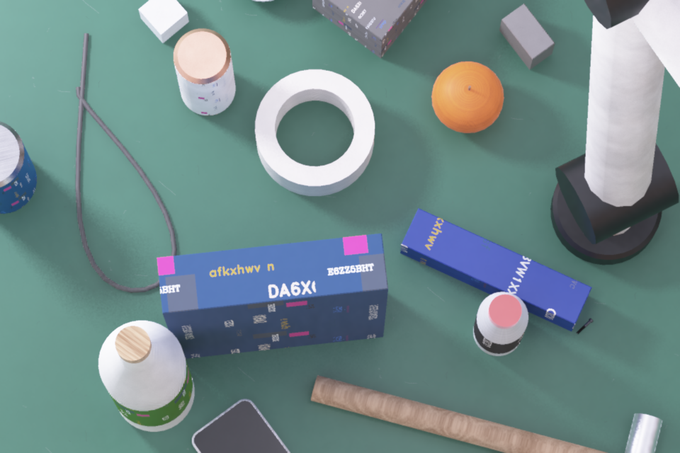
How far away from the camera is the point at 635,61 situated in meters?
2.270

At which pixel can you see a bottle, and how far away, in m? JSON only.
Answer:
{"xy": [146, 375], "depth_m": 2.501}

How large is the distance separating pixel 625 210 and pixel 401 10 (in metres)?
0.300

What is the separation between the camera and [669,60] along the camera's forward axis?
7.066 ft

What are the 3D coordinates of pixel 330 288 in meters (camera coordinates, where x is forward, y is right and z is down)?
(2.479, -0.008, 0.053)

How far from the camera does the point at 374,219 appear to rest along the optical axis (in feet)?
9.065

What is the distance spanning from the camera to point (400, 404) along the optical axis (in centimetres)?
270.3

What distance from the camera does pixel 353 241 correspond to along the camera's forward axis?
248.7 centimetres

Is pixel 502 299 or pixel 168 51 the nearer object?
pixel 502 299

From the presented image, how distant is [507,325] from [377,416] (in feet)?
0.561

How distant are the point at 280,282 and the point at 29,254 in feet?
1.214

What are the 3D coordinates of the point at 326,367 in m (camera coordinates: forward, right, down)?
(2.735, -0.012, 0.134)

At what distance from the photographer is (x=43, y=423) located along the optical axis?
2.724m

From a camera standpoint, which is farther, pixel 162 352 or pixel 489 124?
pixel 489 124

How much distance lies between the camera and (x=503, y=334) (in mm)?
2643

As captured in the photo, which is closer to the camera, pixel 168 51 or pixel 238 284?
pixel 238 284

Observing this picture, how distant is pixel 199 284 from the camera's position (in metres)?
2.479

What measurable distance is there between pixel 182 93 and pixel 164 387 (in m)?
0.341
